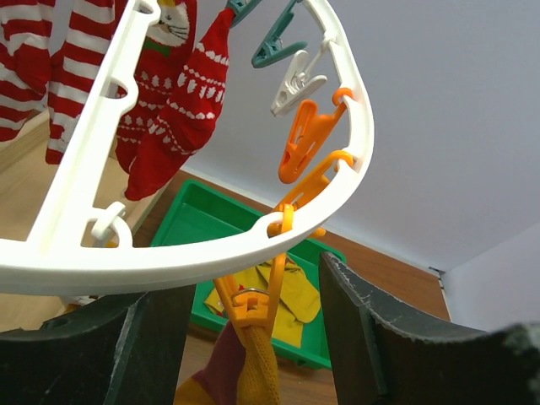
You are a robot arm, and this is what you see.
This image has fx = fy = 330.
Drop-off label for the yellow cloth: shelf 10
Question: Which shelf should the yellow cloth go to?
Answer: Shelf 10

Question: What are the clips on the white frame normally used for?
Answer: Holding laundry while it dries

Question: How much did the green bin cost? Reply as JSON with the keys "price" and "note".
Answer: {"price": null, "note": "The photo doesn't show what the bin cost."}

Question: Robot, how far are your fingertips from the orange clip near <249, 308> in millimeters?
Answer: 22

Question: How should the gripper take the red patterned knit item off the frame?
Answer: Open its clip first, then lift the item away gently so the knit isn't stretched.

